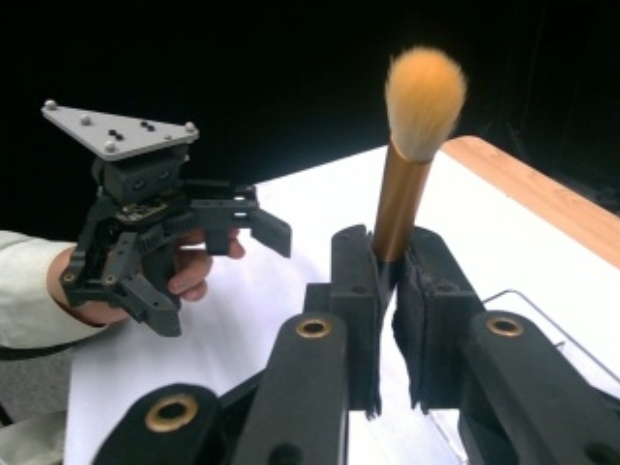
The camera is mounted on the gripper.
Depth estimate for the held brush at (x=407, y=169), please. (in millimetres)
approx. 77 mm
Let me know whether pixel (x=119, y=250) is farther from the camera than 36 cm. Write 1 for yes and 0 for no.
0
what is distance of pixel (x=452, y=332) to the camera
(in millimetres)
approx. 76 mm
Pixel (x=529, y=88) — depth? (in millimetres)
approx. 1384 mm
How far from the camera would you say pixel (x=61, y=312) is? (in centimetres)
approx. 35.5 cm
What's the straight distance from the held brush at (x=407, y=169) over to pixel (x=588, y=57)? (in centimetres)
approx. 168.4 cm
